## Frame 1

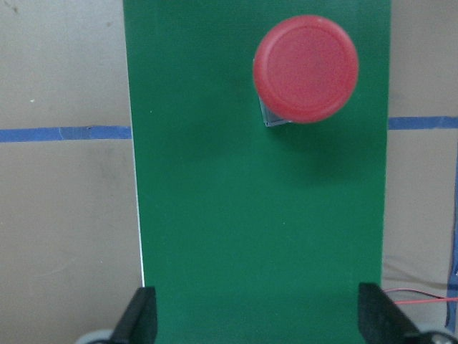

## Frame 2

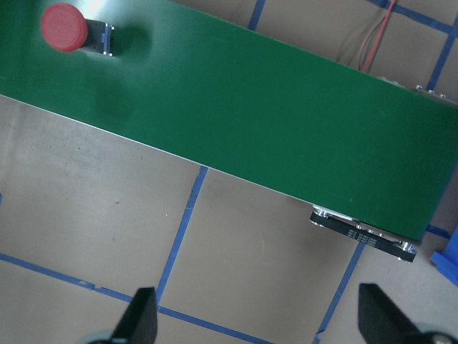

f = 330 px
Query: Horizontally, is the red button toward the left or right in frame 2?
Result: Left
